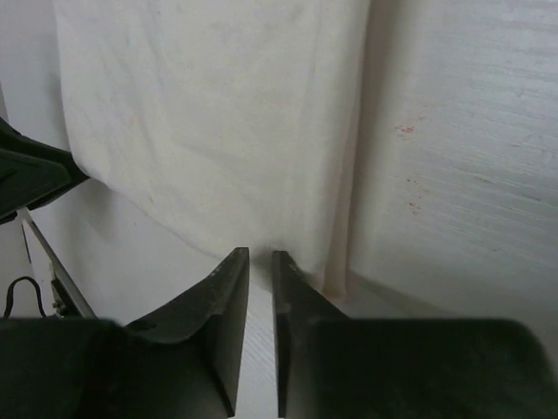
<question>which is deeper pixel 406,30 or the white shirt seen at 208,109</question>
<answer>The white shirt seen at 208,109 is further away.</answer>
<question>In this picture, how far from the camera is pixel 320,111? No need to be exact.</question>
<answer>I'd estimate 12 centimetres.</answer>
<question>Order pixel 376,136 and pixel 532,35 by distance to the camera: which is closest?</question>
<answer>Looks like pixel 532,35.</answer>
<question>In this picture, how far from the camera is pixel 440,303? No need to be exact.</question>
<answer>11 centimetres from the camera.</answer>
